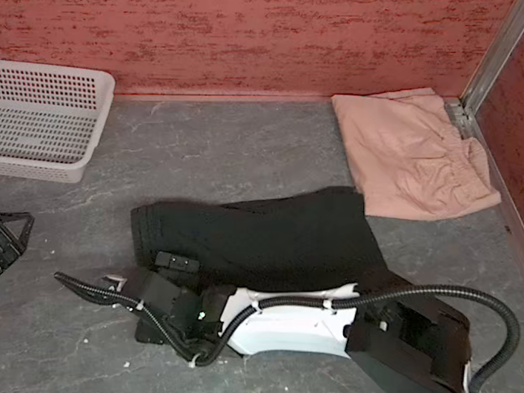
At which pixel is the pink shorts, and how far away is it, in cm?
(408, 159), 110.2 cm
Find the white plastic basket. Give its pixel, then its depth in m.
(36, 120), 1.188 m
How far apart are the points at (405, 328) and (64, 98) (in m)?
0.87
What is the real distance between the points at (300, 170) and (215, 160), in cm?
17.8
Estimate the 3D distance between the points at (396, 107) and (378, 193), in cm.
22.6
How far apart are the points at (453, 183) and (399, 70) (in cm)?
29.7
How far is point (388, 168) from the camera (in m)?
1.07
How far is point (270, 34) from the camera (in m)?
1.13
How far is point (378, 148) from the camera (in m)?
1.11
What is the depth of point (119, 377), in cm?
85.0
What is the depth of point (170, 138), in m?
1.16
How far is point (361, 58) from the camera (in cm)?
117.7
